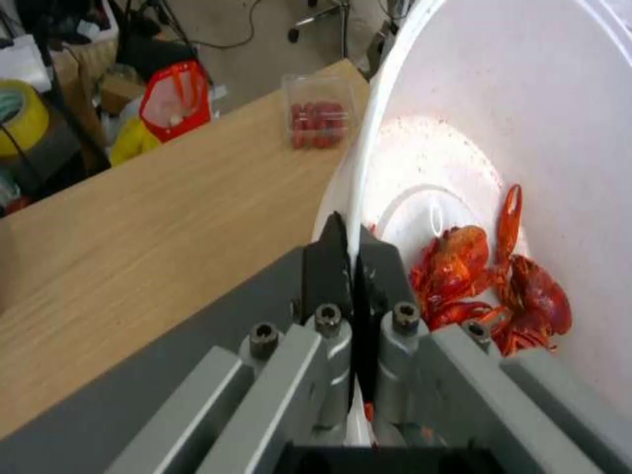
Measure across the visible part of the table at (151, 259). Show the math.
Physical size ≈ 25.0 cm
Edges: (97, 176), (187, 315)
Size in pixels = √((187 - 97)² + (315 - 176)²) = 166 px
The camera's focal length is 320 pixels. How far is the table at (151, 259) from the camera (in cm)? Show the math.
Depth = focal length · physical size / size in pixels = 320 · 25.0 / 166 = 48.2 cm
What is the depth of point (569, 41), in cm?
19.3
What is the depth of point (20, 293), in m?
0.44
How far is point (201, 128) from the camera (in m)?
0.59
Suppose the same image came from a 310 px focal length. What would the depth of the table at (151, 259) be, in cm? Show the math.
Depth = focal length · physical size / size in pixels = 310 · 25.0 / 166 = 46.7 cm
